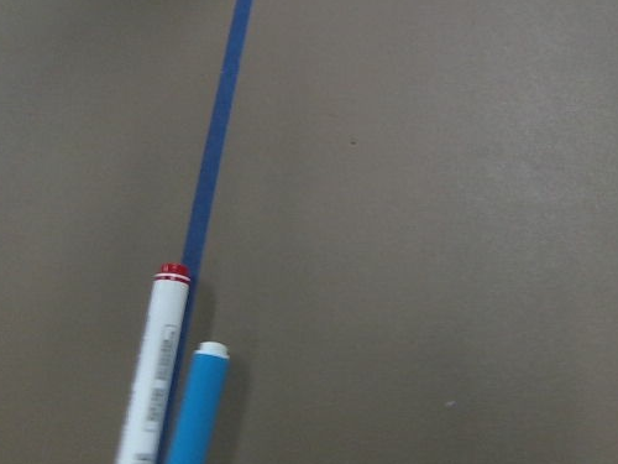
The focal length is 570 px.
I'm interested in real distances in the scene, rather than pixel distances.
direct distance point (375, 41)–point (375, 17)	0.017 m
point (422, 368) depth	0.251 m
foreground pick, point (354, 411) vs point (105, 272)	Point (354, 411)
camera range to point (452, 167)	0.285 m
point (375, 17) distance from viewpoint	0.327 m
